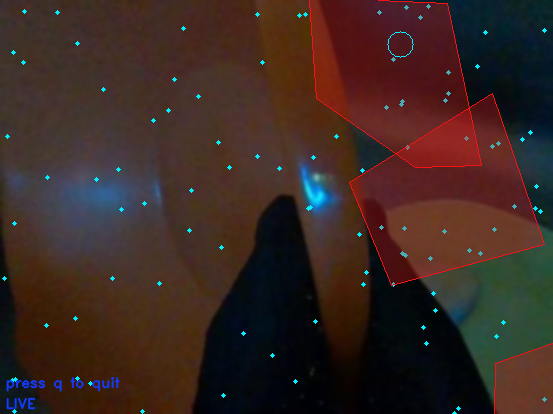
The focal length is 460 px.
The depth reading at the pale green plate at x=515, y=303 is 22.6 centimeters.
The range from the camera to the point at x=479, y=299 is 23.0 centimeters.
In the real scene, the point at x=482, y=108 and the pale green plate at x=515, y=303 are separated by 15.0 centimeters, point to point.
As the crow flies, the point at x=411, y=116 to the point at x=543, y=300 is 16.1 centimeters.
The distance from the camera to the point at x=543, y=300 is 22.5 centimeters.
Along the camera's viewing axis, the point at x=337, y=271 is 6.5 centimeters out.
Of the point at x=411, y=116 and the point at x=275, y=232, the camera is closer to the point at x=275, y=232.
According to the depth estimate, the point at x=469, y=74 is 30.1 centimeters from the camera.
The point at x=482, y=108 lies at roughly 31.3 centimeters from the camera.
